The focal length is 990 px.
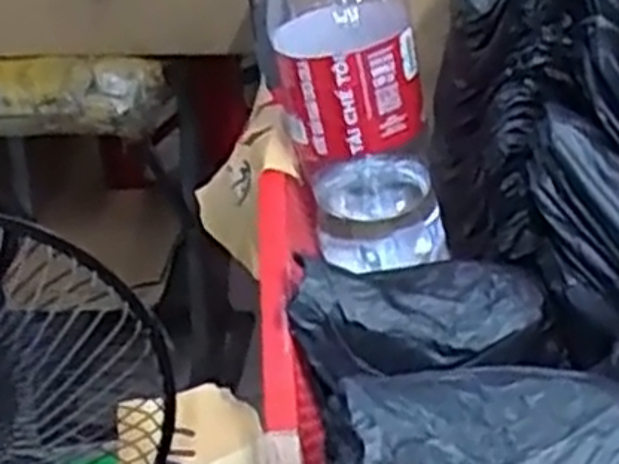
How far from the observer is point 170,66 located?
1.27 meters

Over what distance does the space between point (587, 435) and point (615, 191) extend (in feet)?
0.49

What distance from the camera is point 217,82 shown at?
1323 mm

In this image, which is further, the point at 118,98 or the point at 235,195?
the point at 118,98

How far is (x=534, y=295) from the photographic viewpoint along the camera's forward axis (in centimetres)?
54.7

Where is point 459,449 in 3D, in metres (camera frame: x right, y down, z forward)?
(0.062, 0.089, 0.404)

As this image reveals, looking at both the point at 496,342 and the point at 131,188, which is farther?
the point at 131,188

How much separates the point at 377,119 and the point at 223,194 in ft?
0.47

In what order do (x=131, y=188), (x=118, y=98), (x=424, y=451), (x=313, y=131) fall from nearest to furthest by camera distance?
(x=424, y=451) → (x=313, y=131) → (x=118, y=98) → (x=131, y=188)

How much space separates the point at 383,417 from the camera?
394 millimetres

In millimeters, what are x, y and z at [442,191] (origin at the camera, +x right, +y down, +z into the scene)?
(92, -28, 678)

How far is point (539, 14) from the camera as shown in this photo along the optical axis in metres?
0.55

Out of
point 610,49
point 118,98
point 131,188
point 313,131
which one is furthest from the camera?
point 131,188

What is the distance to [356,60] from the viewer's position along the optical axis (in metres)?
0.62

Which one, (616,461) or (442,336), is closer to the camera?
(616,461)

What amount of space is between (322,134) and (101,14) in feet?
2.29

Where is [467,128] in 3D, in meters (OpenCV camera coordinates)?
(0.102, -0.066, 0.626)

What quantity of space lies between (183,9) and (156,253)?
387 millimetres

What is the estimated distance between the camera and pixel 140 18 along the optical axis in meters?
1.27

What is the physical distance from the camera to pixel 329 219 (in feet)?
2.40

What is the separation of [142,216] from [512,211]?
41.93 inches

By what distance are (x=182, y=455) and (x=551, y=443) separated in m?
0.20

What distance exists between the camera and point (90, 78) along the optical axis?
122.5cm
